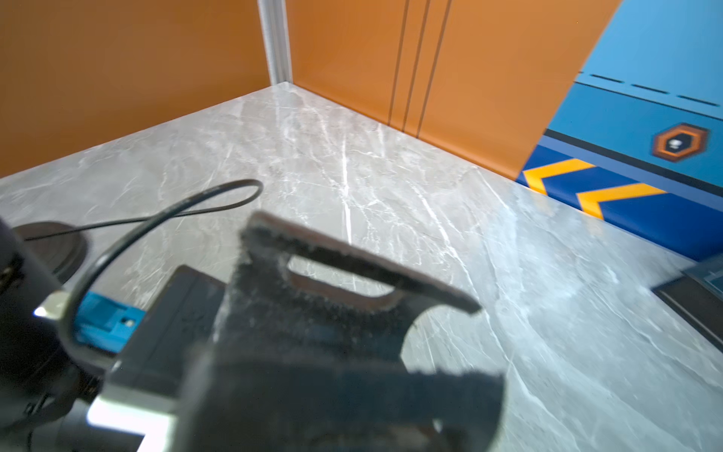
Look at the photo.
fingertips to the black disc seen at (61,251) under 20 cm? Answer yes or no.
no
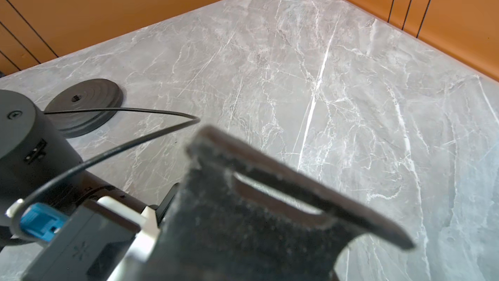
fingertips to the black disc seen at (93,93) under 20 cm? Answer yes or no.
no
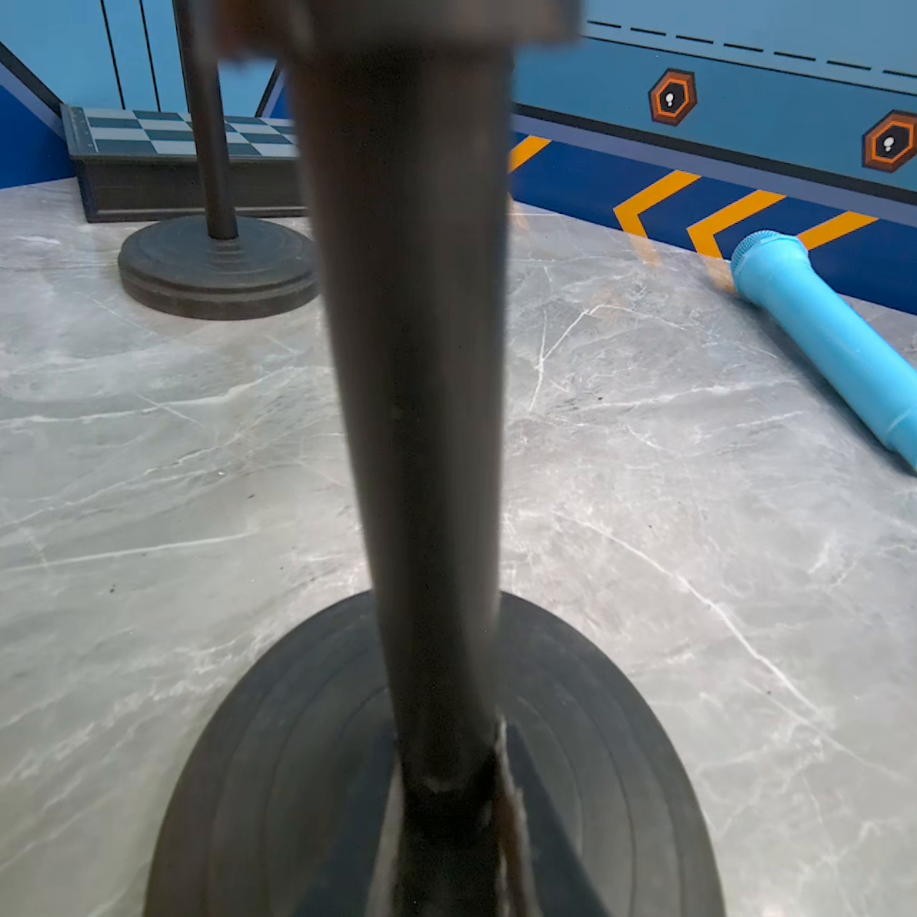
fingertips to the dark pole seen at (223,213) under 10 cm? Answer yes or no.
no
